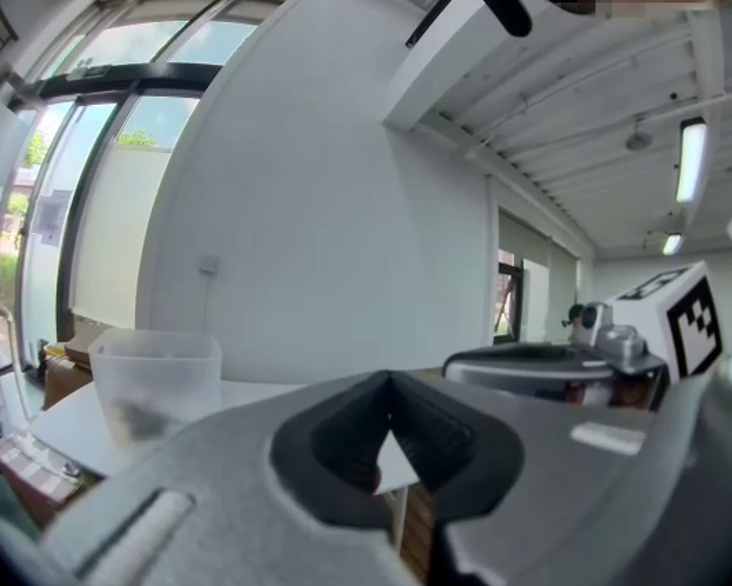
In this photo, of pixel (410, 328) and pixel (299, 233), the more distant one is pixel (410, 328).
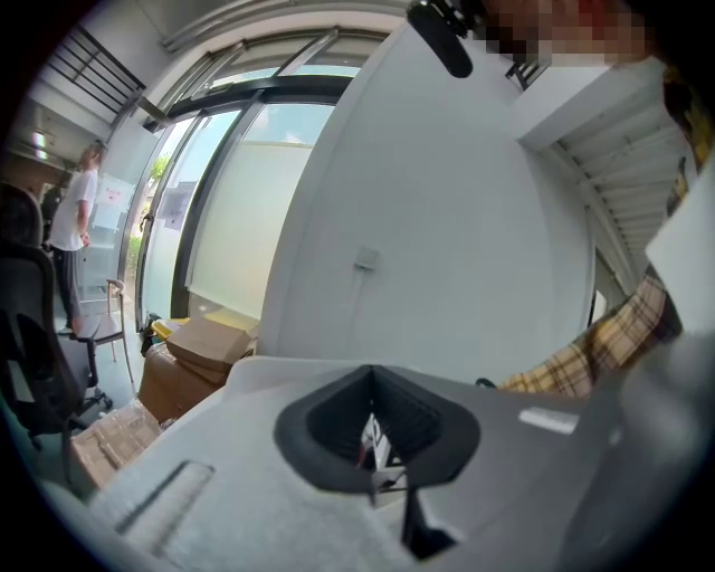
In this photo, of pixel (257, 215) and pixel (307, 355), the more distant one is pixel (257, 215).
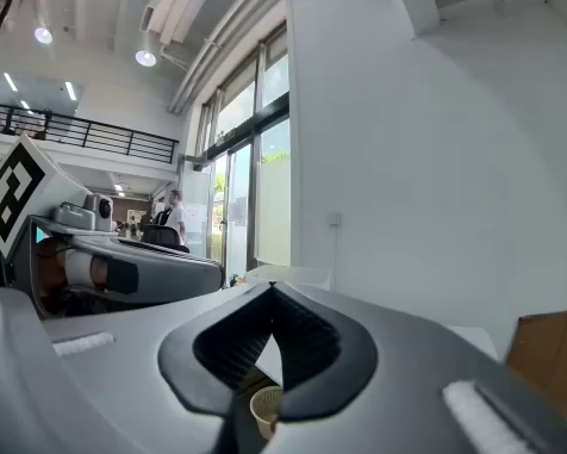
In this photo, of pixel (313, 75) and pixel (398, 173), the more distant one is pixel (313, 75).
